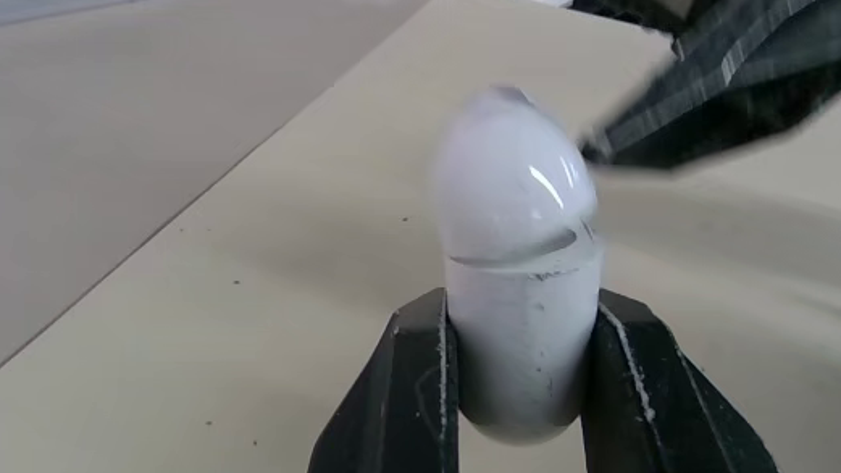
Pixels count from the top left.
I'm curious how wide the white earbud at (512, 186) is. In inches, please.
0.8 in
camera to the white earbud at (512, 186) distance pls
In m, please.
0.073 m
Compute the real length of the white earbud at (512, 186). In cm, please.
4.5 cm
